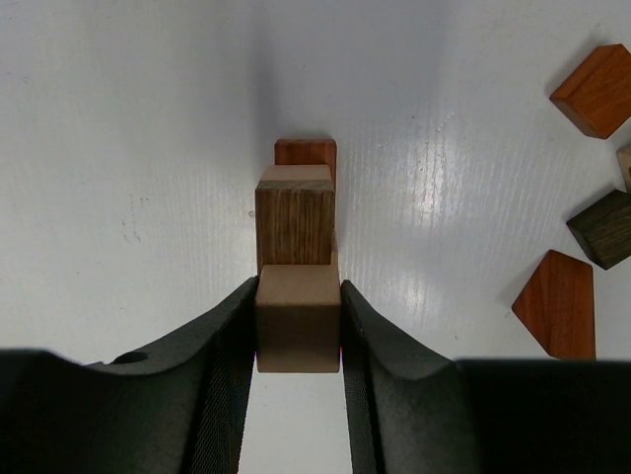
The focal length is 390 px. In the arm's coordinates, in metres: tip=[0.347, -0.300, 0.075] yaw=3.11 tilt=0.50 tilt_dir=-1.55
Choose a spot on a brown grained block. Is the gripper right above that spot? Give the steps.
Brown grained block: pixel (290, 152)
Where the gripper would land: (298, 285)
Offset right in the picture ≈ -0.008 m
Offset up in the picture ≈ 0.043 m
Picture right, in the arm's axes = (cos(yaw), sin(yaw)) = (cos(3.11), sin(3.11)) = (-1.000, 0.032)
Picture up, in the arm's axes = (-sin(yaw), cos(yaw)) = (-0.032, -1.000)
Move = offset right × picture right + offset up × picture up = -0.008 × (-1.000, 0.032) + 0.043 × (-0.032, -1.000) = (0.007, -0.043) m
Target = tip + move = (0.347, -0.300) + (0.007, -0.043) = (0.354, -0.343) m
Distance to move = √(0.007² + (-0.043)²) = 0.044 m
Lined up (within 0.02 m)? 0.044 ≥ 0.02, so no
